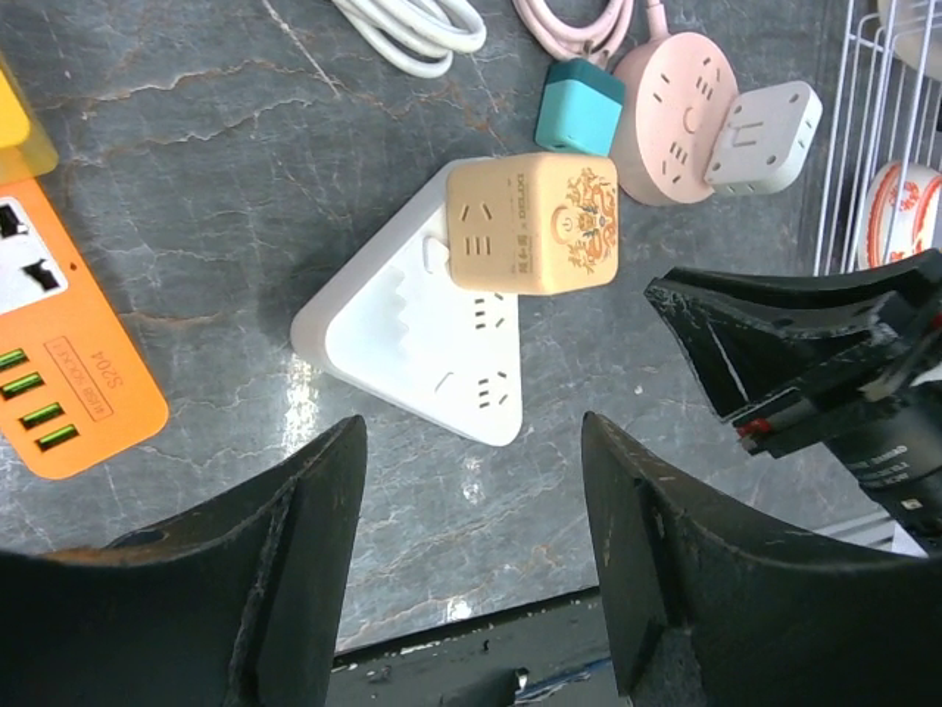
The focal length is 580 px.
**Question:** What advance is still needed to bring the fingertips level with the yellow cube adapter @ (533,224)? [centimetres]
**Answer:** Around 10.2 cm forward.

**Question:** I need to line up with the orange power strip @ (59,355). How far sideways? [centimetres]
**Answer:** Looks like 14.7 cm to the left.

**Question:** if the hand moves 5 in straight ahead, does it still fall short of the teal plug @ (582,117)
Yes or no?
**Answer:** Yes

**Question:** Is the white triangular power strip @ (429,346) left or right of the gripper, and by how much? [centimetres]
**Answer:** Maybe 2.2 cm to the left.

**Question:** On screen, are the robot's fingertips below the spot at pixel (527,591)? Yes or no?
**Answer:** No.

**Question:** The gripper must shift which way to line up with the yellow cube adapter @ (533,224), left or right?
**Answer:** Right, that's it.

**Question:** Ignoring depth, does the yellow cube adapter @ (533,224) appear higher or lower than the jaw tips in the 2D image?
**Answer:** The yellow cube adapter @ (533,224) is higher in the 2D image.

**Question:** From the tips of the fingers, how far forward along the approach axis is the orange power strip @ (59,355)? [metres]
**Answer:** 0.048 m from the fingertips.

